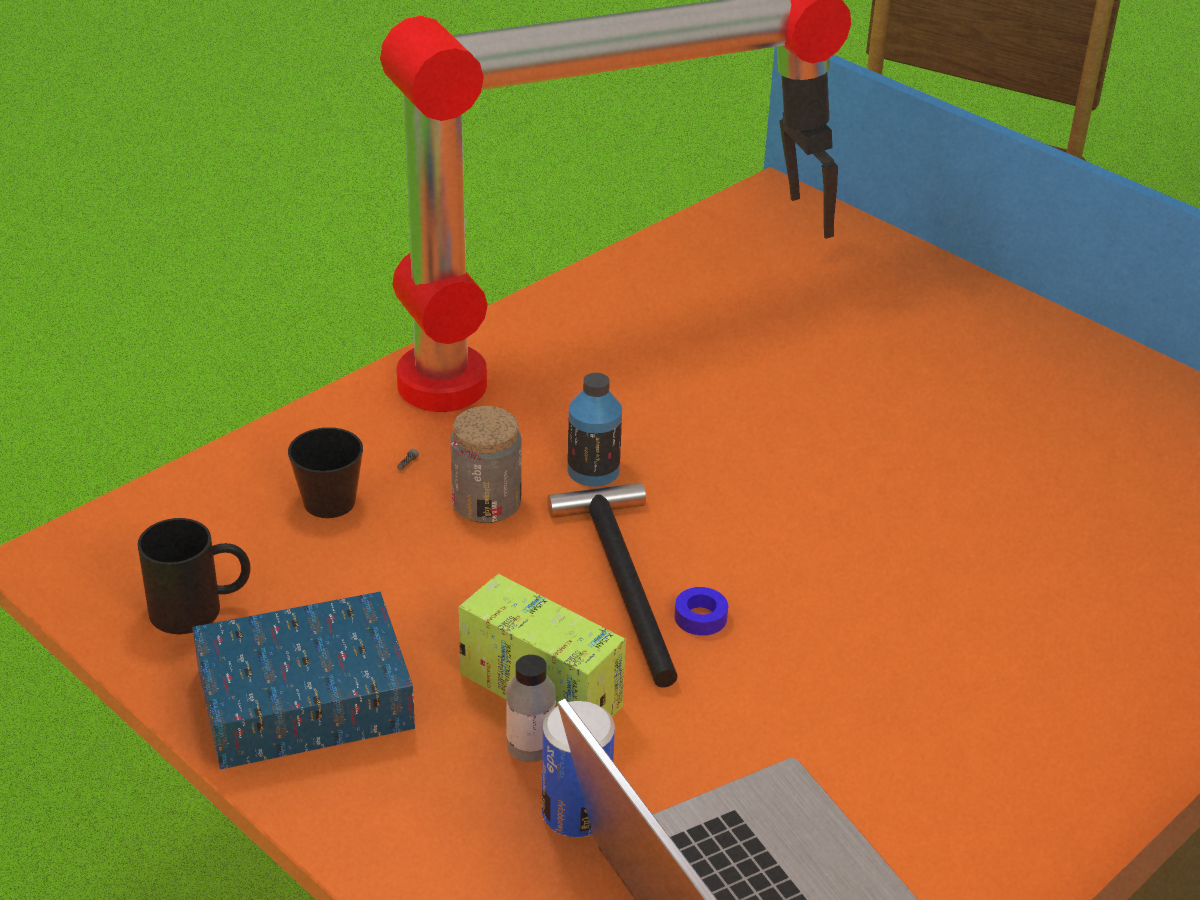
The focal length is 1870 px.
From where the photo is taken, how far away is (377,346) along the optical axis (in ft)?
11.589

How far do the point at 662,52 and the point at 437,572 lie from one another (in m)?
0.662

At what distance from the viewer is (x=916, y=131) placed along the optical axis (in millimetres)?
2586

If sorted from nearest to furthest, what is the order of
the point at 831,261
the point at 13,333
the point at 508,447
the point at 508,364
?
1. the point at 508,447
2. the point at 508,364
3. the point at 831,261
4. the point at 13,333

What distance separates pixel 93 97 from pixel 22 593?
2.560m

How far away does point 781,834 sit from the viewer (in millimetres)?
1755

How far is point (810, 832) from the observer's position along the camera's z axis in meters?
1.757

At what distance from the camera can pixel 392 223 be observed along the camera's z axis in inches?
153.45

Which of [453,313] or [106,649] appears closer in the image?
[106,649]

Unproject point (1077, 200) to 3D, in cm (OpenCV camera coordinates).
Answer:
(62.4, -32.6, 243.9)

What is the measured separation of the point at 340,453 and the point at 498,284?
5.279 feet

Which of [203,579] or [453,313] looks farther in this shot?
[453,313]

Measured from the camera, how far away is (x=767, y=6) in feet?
7.337

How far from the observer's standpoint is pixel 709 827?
1758 mm

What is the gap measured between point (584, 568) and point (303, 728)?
39.6 centimetres

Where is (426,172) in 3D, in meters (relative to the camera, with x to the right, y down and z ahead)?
(-0.197, -0.315, 2.118)

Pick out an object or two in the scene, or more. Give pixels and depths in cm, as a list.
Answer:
- hammer [621,565]: 203.7 cm

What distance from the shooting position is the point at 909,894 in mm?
1702
